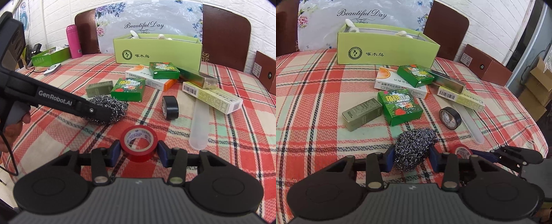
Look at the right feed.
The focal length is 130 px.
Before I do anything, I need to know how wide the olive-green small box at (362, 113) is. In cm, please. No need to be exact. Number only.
3
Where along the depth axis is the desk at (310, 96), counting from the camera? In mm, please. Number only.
185
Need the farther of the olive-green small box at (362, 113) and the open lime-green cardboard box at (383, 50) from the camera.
open lime-green cardboard box
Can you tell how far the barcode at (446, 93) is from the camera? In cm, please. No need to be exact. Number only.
29
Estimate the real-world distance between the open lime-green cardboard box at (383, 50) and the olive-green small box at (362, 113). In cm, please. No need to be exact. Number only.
20
